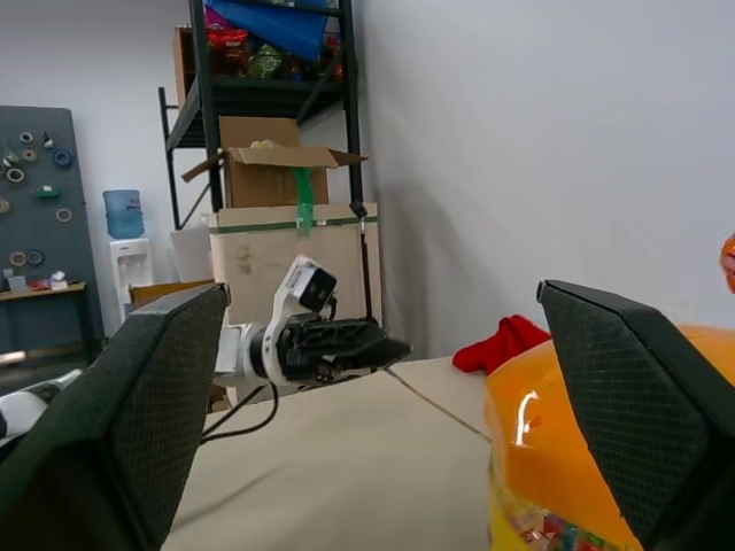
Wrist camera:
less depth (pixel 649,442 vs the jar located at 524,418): Pixel 649,442
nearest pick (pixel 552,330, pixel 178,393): Pixel 178,393
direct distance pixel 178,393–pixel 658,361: 7.5 centimeters
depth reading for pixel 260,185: 110.3 centimeters
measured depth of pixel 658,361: 6.5 centimeters
